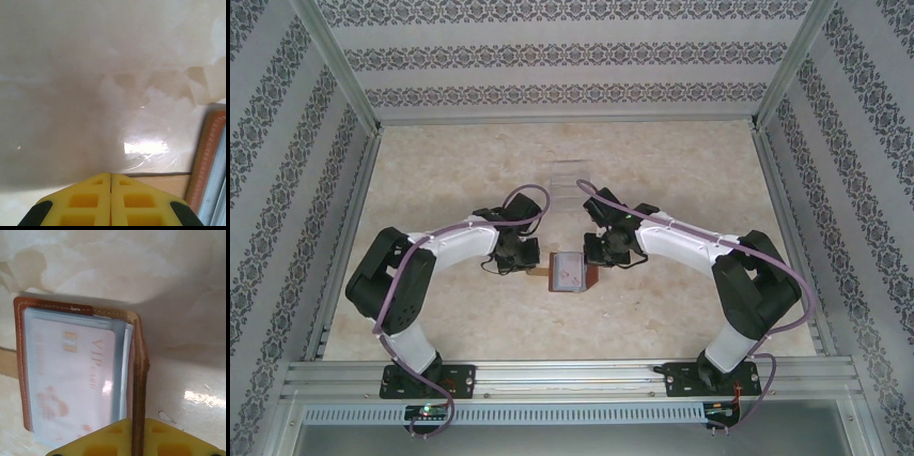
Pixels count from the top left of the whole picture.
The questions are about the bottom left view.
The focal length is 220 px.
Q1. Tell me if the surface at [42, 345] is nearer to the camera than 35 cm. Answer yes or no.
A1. yes

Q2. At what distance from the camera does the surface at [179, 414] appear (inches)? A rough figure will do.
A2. 5

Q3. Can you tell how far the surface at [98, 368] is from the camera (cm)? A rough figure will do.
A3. 13

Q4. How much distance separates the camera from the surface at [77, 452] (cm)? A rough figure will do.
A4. 7

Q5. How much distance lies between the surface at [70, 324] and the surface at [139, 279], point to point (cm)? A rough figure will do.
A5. 5

